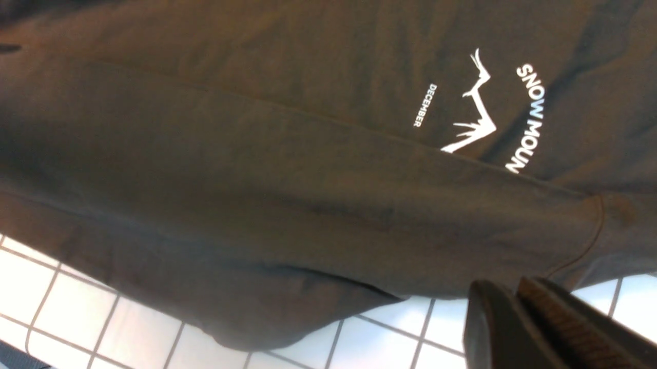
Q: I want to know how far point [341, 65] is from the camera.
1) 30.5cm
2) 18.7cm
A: 1
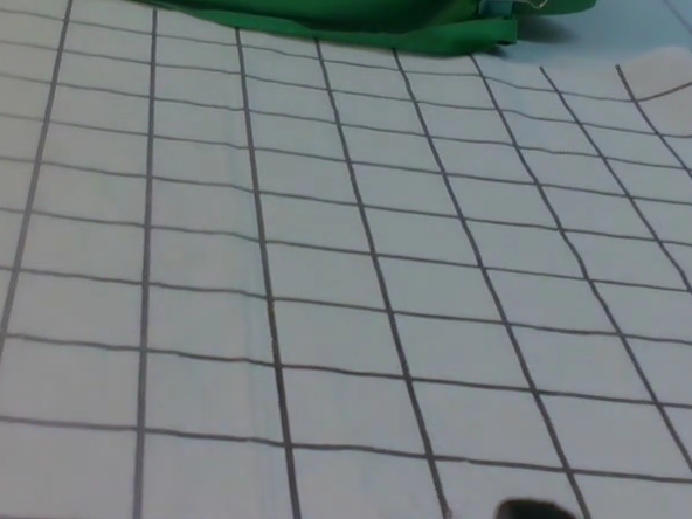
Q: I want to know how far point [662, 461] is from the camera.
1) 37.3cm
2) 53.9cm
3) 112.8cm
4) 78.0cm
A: 1
